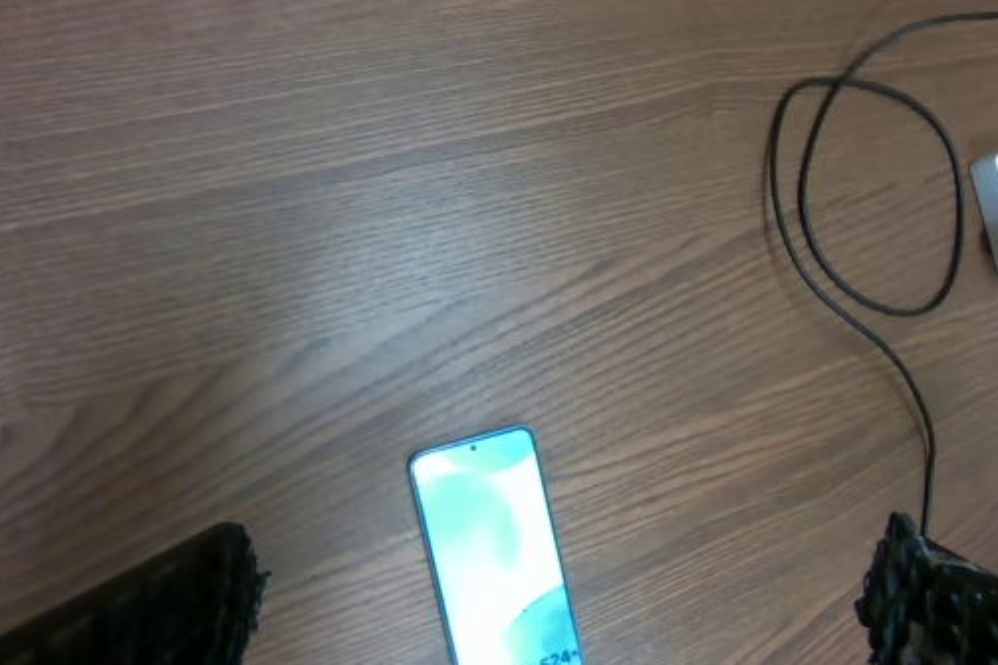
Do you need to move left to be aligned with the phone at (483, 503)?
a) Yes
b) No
a
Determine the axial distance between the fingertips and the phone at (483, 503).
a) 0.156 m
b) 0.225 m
b
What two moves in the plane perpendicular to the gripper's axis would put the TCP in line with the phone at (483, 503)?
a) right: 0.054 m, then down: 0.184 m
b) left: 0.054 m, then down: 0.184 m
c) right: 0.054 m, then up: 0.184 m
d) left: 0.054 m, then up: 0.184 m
b
